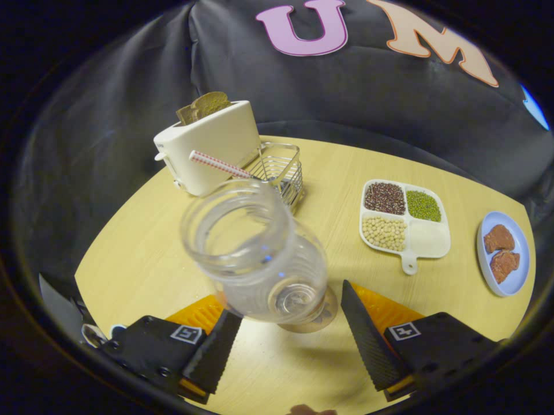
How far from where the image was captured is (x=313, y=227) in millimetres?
270

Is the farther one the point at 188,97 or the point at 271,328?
the point at 188,97

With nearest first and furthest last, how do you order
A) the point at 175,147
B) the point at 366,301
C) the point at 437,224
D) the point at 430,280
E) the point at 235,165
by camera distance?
1. the point at 366,301
2. the point at 430,280
3. the point at 437,224
4. the point at 175,147
5. the point at 235,165

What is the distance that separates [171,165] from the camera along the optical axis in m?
0.321

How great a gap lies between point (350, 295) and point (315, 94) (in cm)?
58.8

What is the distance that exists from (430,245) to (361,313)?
0.195 m

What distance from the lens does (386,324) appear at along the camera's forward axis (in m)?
0.070

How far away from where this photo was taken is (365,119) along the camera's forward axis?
0.447 metres

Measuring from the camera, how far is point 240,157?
1.298 ft

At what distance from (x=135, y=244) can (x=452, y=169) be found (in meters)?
0.862

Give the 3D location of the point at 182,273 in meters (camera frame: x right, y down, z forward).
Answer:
(-0.154, 0.118, 0.260)

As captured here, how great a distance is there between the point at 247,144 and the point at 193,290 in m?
0.342

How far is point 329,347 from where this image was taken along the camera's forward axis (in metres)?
0.152

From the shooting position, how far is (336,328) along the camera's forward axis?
0.167 metres

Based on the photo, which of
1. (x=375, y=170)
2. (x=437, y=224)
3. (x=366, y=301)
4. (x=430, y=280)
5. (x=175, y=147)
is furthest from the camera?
(x=375, y=170)

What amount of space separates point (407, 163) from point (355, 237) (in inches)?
9.77

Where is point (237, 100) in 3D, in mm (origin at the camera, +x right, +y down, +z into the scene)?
(-171, -496, 636)

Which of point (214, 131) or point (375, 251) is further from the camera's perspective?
point (214, 131)

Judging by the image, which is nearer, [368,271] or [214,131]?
[368,271]

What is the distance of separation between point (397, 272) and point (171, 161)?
420 millimetres

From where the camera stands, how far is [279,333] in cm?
17.8

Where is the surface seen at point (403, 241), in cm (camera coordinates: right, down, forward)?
(16.8, 5.2, 20.8)

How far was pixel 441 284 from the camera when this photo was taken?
0.528 feet
